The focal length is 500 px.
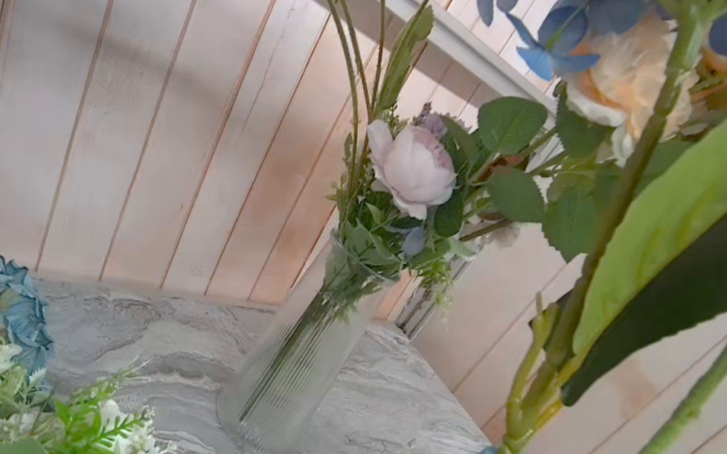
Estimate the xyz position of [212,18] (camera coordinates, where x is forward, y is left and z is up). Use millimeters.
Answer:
(488, 147, 181)

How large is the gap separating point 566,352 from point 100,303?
43.5cm

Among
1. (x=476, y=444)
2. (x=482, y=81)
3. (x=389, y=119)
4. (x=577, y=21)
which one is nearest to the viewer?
(x=577, y=21)

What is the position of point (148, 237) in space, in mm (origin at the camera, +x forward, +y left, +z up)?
(551, 252, -11)

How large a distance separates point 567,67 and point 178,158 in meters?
0.390

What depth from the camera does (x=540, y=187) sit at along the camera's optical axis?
0.352 meters

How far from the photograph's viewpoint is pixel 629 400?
71.8cm

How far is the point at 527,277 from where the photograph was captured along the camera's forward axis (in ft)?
2.735

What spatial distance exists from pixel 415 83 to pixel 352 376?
35.6 cm

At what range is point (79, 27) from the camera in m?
0.420

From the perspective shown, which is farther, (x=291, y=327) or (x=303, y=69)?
(x=303, y=69)

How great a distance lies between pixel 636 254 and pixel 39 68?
0.455 metres

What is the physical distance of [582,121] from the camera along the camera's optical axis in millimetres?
297

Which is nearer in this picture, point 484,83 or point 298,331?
point 298,331

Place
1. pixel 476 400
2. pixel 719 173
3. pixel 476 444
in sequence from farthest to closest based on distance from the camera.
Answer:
pixel 476 400 → pixel 476 444 → pixel 719 173

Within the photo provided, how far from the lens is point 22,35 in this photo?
39.7 cm

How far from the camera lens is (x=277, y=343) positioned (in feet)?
1.402

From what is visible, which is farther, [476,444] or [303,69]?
[476,444]

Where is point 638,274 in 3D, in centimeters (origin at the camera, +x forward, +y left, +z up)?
(20.2, -9.7, -1.8)

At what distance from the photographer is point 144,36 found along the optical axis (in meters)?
0.456

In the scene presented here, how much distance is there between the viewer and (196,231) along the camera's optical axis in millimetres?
586

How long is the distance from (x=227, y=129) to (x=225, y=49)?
7.7 centimetres

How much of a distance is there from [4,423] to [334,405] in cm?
42.3
